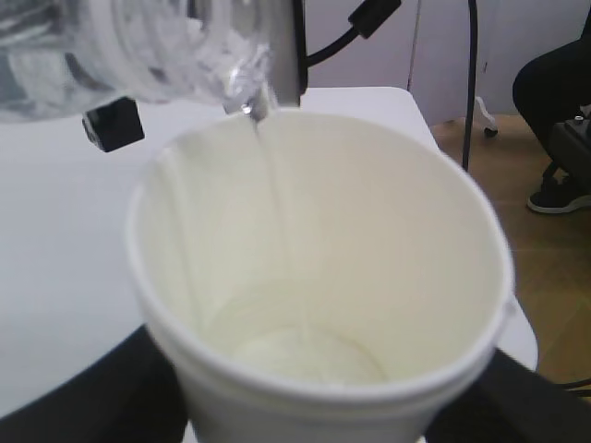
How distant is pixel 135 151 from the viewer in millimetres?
453

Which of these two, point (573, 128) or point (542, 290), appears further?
point (542, 290)

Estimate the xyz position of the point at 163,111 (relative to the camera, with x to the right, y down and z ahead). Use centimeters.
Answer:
(-15.6, -11.3, 54.0)

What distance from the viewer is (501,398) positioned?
64mm

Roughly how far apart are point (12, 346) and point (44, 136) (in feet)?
0.977

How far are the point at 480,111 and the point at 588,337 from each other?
132.5 centimetres

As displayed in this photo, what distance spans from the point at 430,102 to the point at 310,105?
1.773 m

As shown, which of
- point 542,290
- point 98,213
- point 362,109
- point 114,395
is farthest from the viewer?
point 542,290

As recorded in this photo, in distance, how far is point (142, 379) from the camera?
68mm

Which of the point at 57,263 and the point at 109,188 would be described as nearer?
the point at 57,263

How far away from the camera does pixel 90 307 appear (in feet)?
0.909

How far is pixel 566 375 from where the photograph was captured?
44.65 inches

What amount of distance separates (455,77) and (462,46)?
13.7 centimetres

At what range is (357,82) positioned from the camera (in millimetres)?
2045

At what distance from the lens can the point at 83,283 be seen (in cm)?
29.5

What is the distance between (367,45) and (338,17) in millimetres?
256

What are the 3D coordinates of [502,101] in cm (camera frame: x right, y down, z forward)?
(101.4, -51.6, 224.0)

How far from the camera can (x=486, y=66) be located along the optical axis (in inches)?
84.30

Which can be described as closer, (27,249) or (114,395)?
(114,395)

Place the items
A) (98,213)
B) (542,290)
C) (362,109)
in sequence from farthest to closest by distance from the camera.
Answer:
(542,290) → (362,109) → (98,213)

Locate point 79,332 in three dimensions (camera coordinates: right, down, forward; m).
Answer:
(-0.123, 0.072, 0.261)

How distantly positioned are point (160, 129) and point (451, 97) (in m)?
1.938

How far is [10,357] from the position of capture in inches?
9.72
